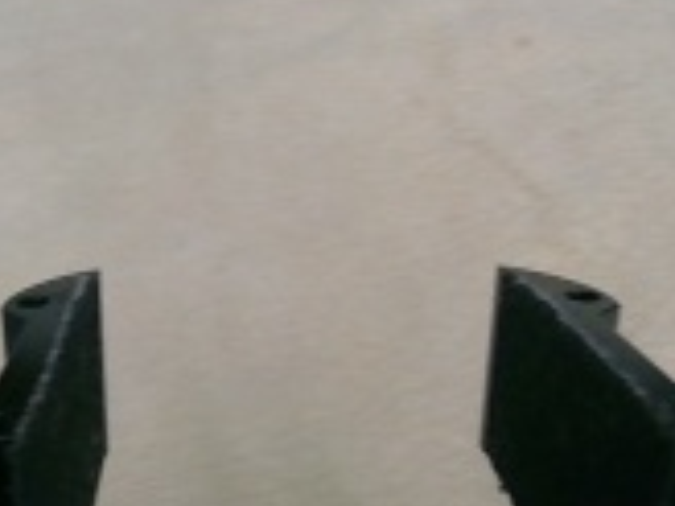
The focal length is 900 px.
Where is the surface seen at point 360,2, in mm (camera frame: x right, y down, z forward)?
(5, -71, 264)

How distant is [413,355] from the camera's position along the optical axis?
7.23 inches

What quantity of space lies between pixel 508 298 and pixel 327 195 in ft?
0.364

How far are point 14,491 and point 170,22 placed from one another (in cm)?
20.9

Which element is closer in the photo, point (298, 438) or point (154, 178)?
point (298, 438)

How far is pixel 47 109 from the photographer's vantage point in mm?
231

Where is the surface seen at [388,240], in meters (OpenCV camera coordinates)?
(0.011, -0.003, 0.204)

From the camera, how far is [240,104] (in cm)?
23.4

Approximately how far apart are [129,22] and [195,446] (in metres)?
0.140

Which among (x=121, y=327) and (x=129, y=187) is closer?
(x=121, y=327)

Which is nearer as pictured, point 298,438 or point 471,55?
point 298,438

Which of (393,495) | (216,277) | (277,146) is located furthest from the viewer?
(277,146)

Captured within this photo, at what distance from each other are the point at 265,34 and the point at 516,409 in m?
0.176

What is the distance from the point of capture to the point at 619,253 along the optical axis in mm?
203

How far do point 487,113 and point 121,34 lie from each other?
104 mm

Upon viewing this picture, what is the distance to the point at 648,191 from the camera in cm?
21.6

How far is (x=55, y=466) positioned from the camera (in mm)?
77

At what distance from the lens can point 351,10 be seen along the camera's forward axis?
0.860ft

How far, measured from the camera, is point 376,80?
0.241 metres

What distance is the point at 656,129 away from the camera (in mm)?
230

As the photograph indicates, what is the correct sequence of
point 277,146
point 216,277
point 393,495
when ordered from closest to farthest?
point 393,495
point 216,277
point 277,146

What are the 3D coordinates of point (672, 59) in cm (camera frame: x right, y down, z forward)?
(8.5, -4.9, 24.8)

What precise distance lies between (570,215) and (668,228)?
0.021m
